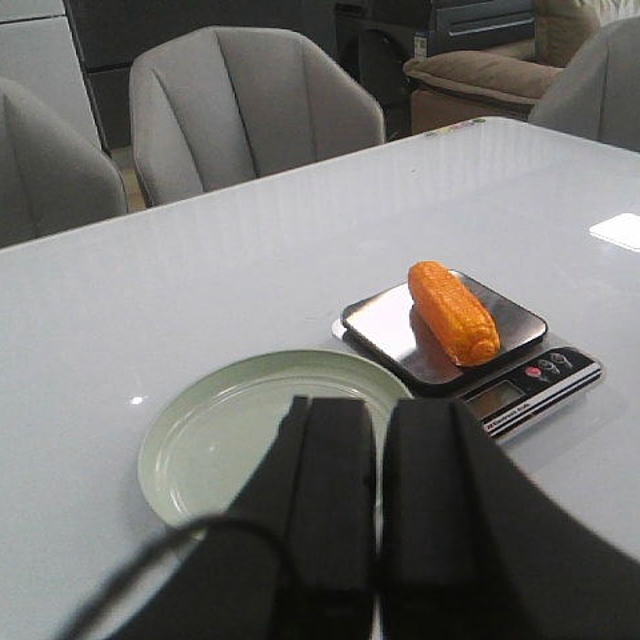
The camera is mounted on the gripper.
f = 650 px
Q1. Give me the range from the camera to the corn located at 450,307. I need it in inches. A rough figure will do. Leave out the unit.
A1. 20

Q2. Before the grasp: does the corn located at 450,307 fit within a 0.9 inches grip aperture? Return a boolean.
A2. False

